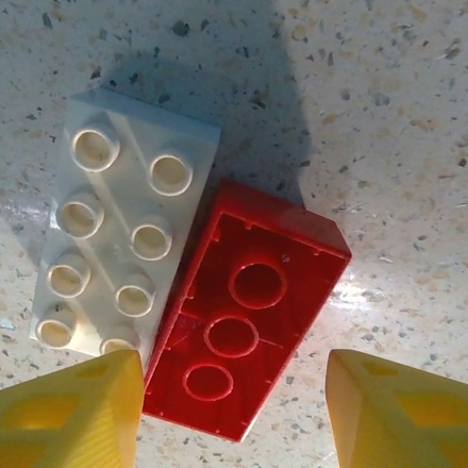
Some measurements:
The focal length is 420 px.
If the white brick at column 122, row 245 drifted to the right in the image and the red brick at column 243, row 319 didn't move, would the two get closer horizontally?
yes

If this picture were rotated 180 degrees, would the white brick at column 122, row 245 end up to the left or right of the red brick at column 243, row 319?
right

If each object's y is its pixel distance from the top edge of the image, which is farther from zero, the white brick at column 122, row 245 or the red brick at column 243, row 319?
the red brick

